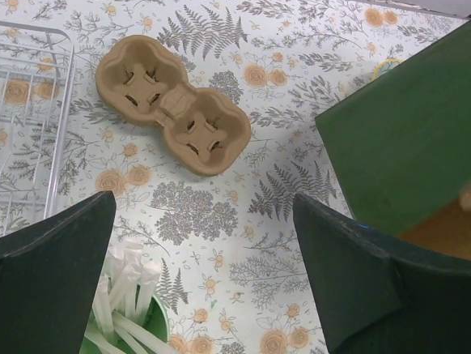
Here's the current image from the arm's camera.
| left/right shift for the small bowl at (157,321) (centimeters; positive means right) | -4.4 |
